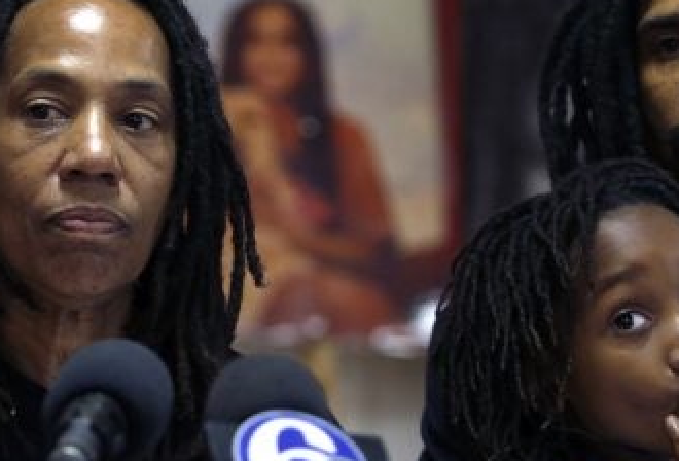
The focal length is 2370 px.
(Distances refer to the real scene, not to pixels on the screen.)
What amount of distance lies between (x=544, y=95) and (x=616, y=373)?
0.71 meters

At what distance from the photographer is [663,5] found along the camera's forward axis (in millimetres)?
3156

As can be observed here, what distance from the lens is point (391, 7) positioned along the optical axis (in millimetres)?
5386

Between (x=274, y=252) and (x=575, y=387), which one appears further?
(x=274, y=252)

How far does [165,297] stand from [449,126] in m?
2.68

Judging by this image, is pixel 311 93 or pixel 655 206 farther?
pixel 311 93

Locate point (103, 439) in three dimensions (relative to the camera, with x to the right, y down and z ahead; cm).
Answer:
(-17, 15, 175)

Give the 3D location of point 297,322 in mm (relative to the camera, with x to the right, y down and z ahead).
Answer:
(-93, 202, 5215)

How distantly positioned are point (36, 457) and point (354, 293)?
2659 millimetres

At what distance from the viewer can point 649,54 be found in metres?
3.17

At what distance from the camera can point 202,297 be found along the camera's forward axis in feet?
9.19

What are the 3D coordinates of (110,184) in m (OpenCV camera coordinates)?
(-0.26, -0.05, 2.64)

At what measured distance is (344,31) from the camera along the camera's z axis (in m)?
5.35

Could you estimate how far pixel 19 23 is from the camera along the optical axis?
276 cm

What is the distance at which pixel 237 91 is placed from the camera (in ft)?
17.3

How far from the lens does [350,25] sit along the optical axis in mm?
5361

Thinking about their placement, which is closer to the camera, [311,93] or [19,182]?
[19,182]

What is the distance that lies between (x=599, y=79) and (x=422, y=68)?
7.22ft

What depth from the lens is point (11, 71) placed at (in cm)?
273

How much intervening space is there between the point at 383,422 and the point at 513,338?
2.65 metres

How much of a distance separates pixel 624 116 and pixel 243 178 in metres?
0.58
